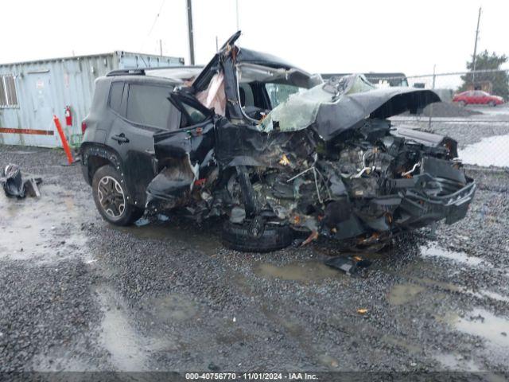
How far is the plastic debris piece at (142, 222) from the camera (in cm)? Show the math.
Edge pixels: (135, 224), (149, 219)
Physical size: about 21.8 cm
Size in pixels = sqrt((149 - 135)^2 + (224 - 219)^2) = 15 px
Focal length: about 400 px
Distance = focal length * physical size / size in pixels = 400 * 21.8 / 15 = 581.3 cm
